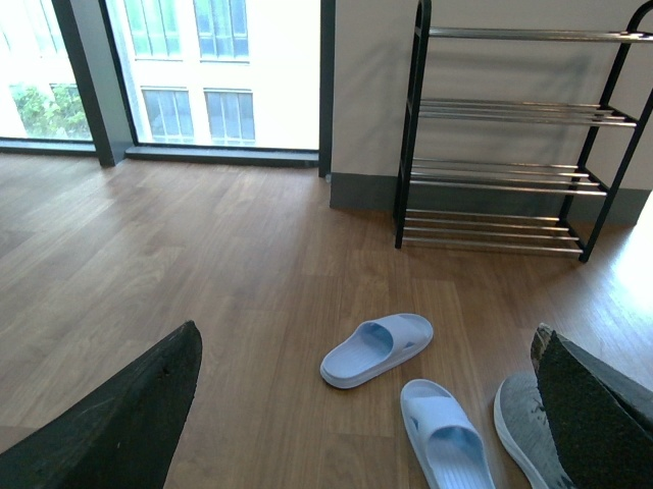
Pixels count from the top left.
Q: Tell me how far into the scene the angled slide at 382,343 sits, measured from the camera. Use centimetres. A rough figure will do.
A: 74 cm
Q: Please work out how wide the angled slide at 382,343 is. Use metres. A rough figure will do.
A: 0.09 m
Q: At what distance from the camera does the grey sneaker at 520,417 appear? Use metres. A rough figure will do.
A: 0.63 m
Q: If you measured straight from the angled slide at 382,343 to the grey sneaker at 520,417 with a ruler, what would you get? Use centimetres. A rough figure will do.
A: 25 cm
